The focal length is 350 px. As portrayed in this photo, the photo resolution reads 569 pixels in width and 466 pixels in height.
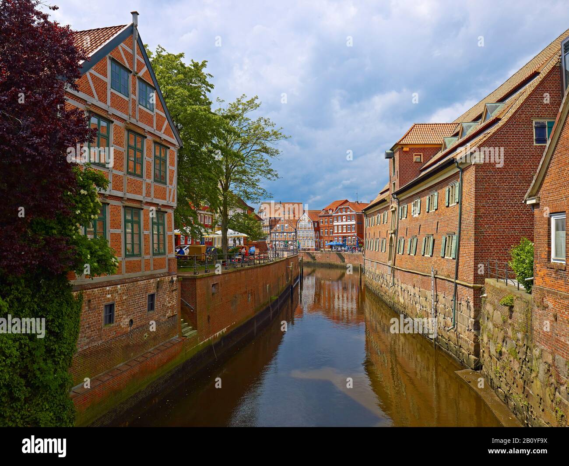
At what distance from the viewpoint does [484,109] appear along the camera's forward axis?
1922 centimetres

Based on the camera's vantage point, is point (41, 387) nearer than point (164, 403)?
Yes

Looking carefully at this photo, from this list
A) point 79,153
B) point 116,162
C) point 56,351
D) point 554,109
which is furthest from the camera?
point 554,109

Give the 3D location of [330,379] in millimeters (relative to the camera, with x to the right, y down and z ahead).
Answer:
(1887, 6021, 14617)

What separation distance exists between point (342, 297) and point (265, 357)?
21375mm

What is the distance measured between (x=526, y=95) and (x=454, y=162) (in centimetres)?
358

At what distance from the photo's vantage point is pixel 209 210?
74.1ft

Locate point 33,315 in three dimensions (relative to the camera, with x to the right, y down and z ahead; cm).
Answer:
(-503, 165, 710)

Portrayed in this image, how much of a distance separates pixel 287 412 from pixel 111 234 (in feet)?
26.2

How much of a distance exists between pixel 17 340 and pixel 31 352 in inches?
21.2

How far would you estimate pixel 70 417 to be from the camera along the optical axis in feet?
25.5

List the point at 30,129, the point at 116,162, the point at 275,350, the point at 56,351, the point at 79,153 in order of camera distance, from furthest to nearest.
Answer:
the point at 275,350 > the point at 116,162 > the point at 79,153 > the point at 56,351 > the point at 30,129

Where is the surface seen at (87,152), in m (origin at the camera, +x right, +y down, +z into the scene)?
(-5.47, -2.24, 9.85)

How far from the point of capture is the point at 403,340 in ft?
65.9

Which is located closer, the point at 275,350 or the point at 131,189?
the point at 131,189

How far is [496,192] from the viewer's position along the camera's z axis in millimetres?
14266

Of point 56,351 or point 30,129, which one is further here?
point 56,351

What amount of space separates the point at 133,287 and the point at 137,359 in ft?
7.28

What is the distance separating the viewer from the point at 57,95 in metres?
6.62

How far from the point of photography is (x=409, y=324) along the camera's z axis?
22.7 meters

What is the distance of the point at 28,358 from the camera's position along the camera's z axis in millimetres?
7059

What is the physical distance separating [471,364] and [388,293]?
1666cm

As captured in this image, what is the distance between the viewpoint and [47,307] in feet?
24.2
